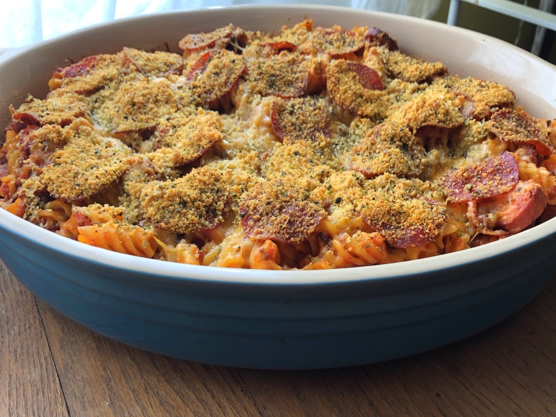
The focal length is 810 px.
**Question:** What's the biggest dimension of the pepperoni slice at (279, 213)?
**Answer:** Approx. 4.1 centimeters.

